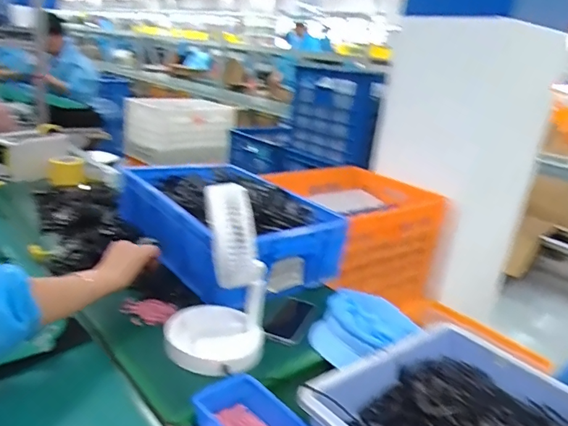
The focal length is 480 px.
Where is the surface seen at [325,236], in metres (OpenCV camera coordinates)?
(0.087, 0.048, 1.009)

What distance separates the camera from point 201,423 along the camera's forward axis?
651mm

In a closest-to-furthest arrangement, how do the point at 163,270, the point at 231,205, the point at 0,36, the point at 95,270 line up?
the point at 231,205
the point at 95,270
the point at 163,270
the point at 0,36

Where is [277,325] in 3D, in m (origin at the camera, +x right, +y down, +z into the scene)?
(-0.014, 0.244, 1.045)

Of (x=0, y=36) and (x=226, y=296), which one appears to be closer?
(x=226, y=296)

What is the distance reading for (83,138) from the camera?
2476 millimetres

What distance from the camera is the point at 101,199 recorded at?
4.616 feet

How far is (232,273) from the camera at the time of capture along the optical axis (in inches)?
27.86

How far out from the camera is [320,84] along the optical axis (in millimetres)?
2007

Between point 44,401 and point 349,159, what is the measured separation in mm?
1703

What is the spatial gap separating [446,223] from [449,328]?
1.063 m

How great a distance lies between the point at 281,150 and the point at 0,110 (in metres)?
1.257

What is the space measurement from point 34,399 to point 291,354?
412 millimetres

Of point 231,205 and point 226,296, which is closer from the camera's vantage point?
point 231,205

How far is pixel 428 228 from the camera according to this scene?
168.9cm

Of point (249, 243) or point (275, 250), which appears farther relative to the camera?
point (275, 250)

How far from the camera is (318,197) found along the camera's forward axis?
72.43 inches

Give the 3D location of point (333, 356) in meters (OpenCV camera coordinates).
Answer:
(0.088, 0.258, 0.867)

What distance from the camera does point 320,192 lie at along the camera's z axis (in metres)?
1.842

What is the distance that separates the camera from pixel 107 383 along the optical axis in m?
0.742

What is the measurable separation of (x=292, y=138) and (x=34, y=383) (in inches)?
67.64

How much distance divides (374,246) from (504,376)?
74.7cm

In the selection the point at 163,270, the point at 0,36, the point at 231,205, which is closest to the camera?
the point at 231,205
